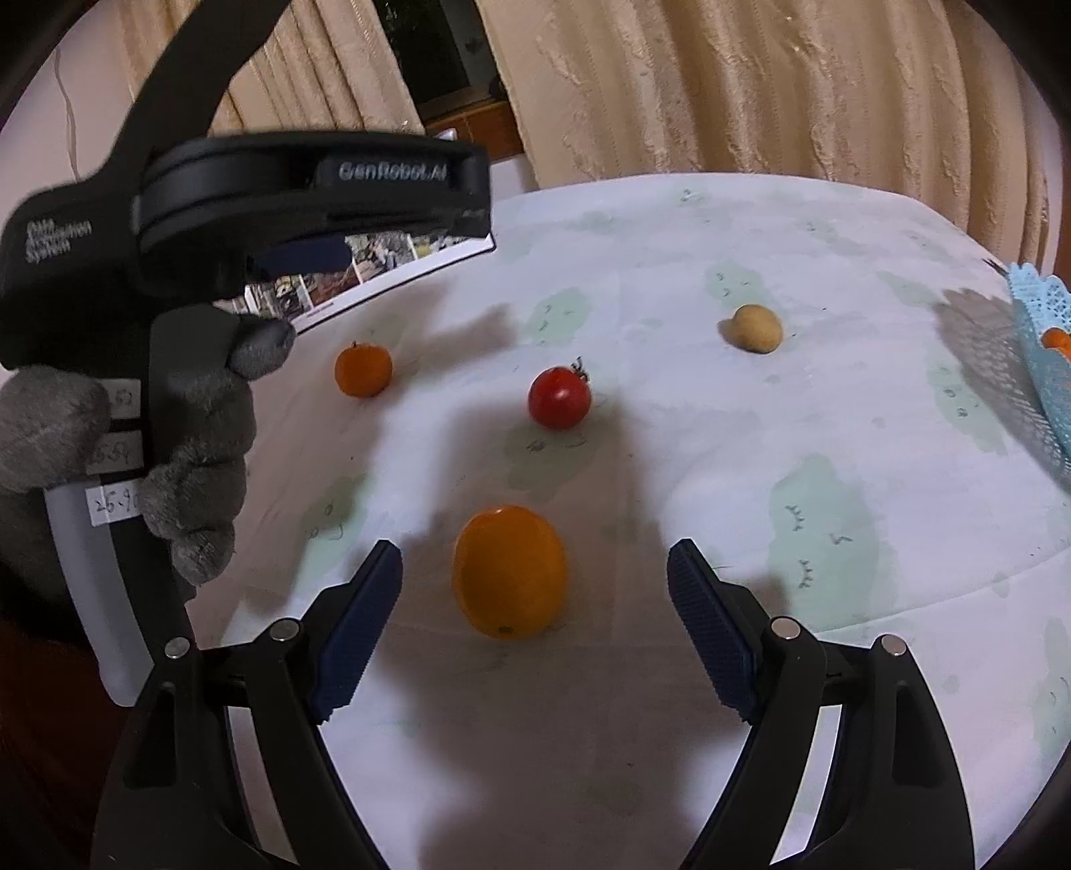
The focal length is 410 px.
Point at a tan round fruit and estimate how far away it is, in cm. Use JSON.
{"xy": [754, 326], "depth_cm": 17.7}
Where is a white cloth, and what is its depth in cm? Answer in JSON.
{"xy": [769, 428], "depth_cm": 15.4}
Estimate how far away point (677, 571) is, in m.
0.103
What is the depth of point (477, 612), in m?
0.111
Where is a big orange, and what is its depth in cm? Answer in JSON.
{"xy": [508, 569], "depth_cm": 11.3}
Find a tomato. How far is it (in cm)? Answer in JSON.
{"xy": [559, 397], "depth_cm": 17.6}
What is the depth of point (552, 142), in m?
0.554
